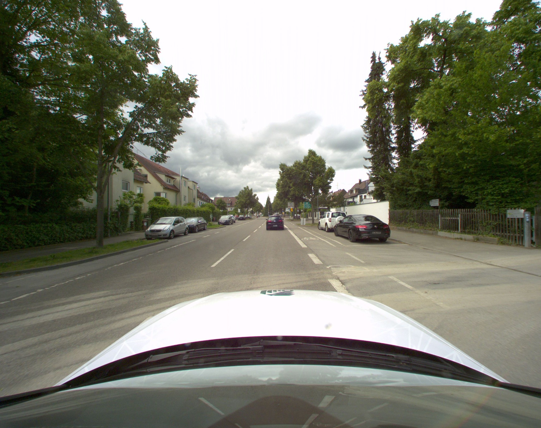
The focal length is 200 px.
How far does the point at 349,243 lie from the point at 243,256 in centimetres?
557

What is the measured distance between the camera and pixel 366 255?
708 centimetres

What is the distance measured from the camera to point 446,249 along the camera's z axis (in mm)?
7777

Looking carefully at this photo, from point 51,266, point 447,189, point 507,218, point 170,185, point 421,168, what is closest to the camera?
point 51,266

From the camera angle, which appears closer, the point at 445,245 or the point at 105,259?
the point at 105,259

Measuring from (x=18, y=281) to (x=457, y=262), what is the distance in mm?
11866

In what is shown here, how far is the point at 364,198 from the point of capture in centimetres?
4592

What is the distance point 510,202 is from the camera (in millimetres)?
7764

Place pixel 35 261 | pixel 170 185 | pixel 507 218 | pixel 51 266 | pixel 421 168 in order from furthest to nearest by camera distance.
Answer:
pixel 170 185 > pixel 421 168 > pixel 507 218 > pixel 35 261 > pixel 51 266

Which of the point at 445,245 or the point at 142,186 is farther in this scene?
the point at 142,186

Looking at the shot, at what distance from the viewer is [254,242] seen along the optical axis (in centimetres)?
1097

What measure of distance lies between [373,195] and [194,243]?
674 inches

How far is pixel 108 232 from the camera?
1422 cm

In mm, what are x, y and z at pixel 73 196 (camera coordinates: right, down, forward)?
(-12120, -976, 12203)

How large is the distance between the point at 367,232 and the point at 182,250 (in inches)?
337

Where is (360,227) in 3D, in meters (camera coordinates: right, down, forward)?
(4.16, 0.69, 9.75)

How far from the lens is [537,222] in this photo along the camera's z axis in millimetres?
7210

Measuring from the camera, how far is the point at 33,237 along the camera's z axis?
9.85 meters

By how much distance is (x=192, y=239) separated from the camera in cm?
1329

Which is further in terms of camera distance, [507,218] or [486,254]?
[507,218]

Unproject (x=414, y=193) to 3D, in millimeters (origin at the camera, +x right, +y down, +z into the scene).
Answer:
(8574, -1141, 12342)

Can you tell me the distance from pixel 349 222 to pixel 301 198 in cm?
3453

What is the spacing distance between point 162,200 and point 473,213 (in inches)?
1058
